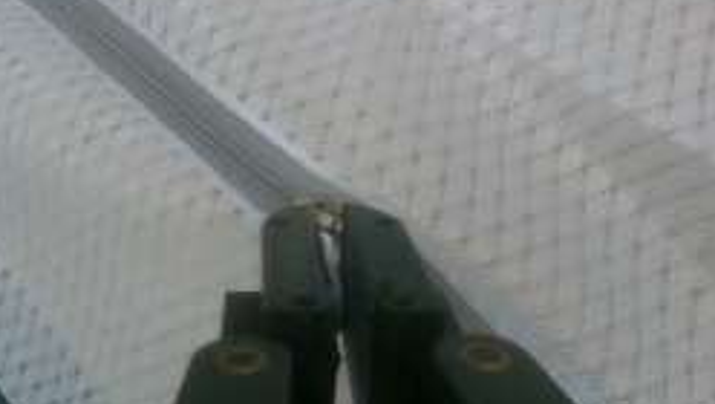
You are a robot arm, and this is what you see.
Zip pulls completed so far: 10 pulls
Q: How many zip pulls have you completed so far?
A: I have completed 10 zip pulls so far.
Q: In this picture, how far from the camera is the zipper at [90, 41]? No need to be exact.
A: 179 mm.
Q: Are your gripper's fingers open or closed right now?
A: Nearly closed
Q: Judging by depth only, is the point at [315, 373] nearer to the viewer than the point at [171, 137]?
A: Yes.
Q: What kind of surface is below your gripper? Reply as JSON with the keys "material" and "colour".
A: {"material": "textured mesh-like fabric", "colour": "white"}
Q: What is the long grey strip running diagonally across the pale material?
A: A zipper
